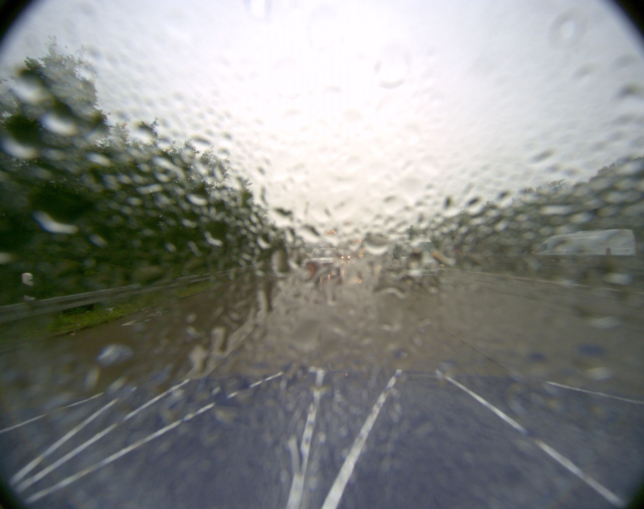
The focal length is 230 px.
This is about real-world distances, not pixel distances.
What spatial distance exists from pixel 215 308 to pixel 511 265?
16095 mm

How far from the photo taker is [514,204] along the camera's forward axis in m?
50.9

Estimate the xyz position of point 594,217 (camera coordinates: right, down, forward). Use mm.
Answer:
(39178, -5638, 32654)

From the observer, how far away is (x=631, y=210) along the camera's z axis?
2892 cm

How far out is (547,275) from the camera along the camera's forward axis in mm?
11977

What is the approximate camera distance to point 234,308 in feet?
23.6

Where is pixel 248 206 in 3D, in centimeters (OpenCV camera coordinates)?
(-778, -528, 2354)

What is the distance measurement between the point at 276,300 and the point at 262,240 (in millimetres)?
25936

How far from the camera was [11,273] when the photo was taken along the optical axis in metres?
6.88

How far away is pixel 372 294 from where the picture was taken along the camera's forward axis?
29.6 feet

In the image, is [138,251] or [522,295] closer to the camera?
[522,295]

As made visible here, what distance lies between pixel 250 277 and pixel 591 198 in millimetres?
49183

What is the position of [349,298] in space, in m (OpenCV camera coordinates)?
(0.96, 1.54, 8.35)

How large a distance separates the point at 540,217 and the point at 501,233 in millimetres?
10729

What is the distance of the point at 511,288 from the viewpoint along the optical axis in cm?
986

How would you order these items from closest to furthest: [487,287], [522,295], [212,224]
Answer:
[522,295] < [487,287] < [212,224]

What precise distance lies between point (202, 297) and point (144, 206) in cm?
786

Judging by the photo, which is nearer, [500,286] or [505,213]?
[500,286]

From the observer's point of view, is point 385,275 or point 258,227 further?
point 258,227

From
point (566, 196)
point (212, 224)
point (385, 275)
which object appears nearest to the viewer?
point (385, 275)

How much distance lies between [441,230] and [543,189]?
1062 inches

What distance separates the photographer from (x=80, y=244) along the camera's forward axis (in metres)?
9.83

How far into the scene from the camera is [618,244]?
50.8ft
